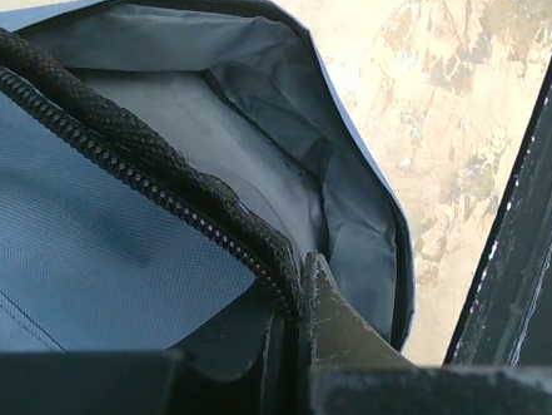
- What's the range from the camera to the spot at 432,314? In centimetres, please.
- 41.1 cm.
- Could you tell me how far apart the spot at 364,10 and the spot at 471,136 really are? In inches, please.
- 5.8 in.
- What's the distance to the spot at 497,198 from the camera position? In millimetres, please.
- 432 mm.
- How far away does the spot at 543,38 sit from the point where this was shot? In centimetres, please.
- 45.0 cm.
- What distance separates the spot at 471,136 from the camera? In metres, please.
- 0.423 m.
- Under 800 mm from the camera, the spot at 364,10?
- Yes.
